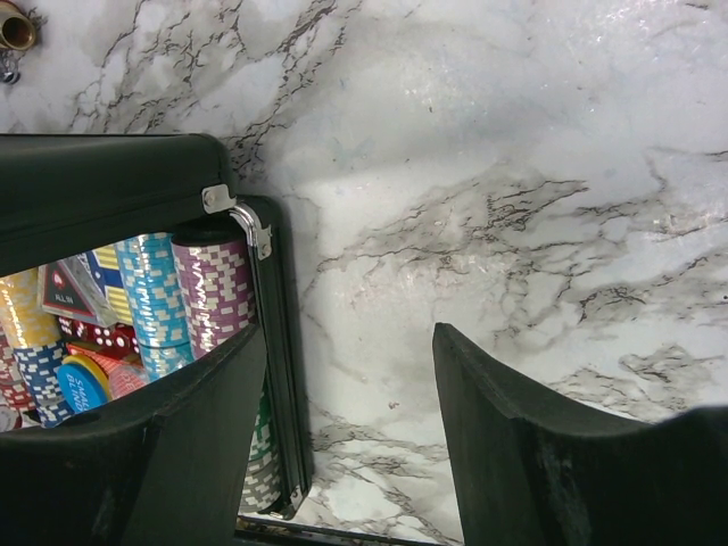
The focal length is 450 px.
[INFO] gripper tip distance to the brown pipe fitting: 0.274 meters
